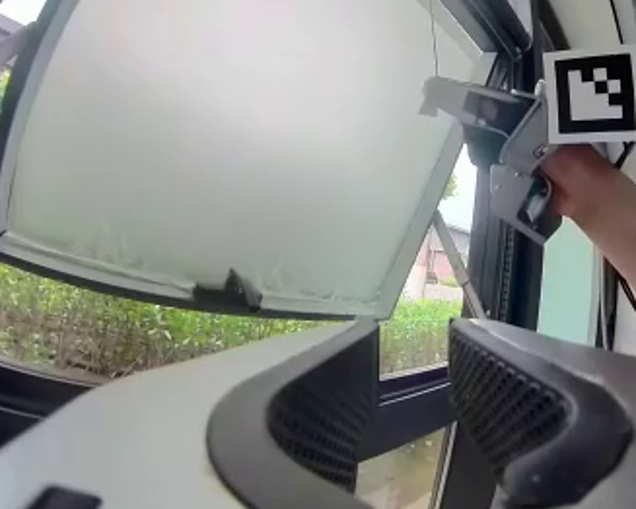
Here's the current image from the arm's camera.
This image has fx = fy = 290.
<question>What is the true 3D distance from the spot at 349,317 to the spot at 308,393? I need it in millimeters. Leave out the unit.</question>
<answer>611</answer>
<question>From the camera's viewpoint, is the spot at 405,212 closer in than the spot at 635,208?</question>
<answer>no</answer>
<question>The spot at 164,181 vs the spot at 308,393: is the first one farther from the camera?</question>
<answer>yes</answer>
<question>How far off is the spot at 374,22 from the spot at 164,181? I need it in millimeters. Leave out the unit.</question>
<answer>480</answer>
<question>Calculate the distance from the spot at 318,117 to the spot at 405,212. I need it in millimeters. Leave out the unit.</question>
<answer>326</answer>
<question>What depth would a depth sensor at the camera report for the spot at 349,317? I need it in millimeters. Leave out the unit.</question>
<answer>684</answer>
